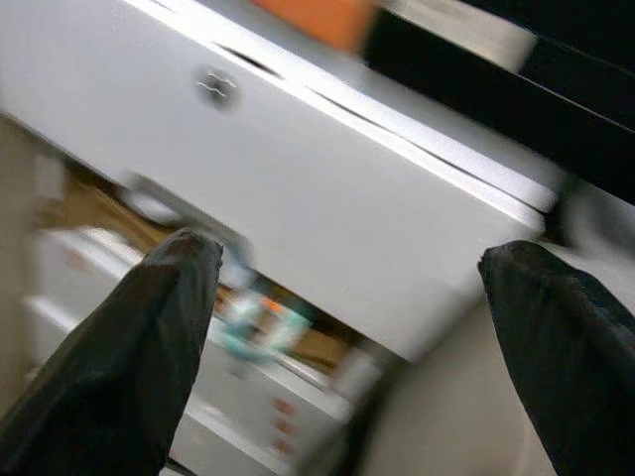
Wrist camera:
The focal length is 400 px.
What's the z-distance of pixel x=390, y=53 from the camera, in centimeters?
23.4
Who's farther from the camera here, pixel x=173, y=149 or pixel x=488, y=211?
pixel x=173, y=149
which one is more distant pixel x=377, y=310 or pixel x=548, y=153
pixel x=377, y=310
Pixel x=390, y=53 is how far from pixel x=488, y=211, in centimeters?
11.1
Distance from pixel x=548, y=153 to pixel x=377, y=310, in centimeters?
16.4
